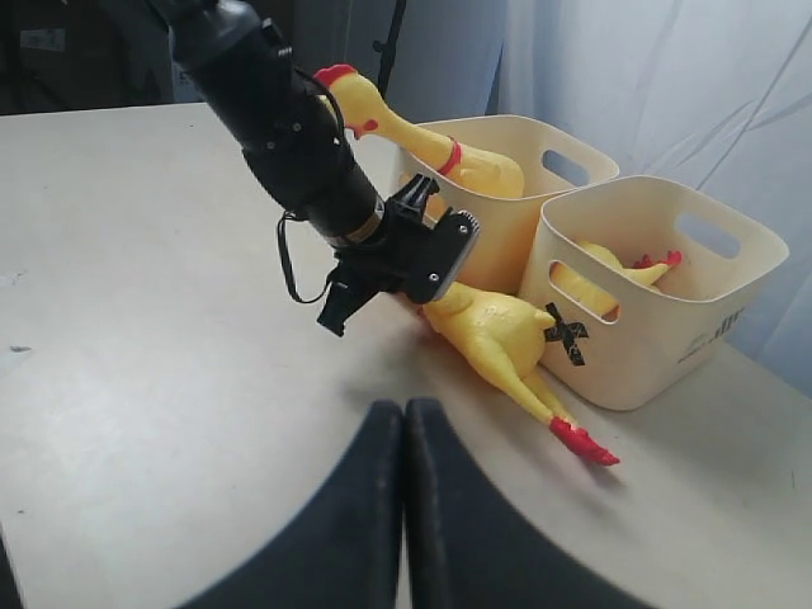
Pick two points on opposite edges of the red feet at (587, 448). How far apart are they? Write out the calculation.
Physical span ≈ 5.7 cm
Opposite edges: (553, 419), (607, 465)
Span in the image = sqrt((607 - 553)^2 + (465 - 419)^2) = 71 px
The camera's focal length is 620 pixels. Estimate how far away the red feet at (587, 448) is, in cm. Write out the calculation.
Distance from the camera = focal length * physical span / span in the image = 620 * 5.7 / 71 = 49.8 cm
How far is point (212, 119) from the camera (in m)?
0.964
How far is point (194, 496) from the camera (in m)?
0.442
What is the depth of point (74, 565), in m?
0.390
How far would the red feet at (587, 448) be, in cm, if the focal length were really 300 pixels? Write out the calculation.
Distance from the camera = focal length * physical span / span in the image = 300 * 5.7 / 71 = 24.1 cm
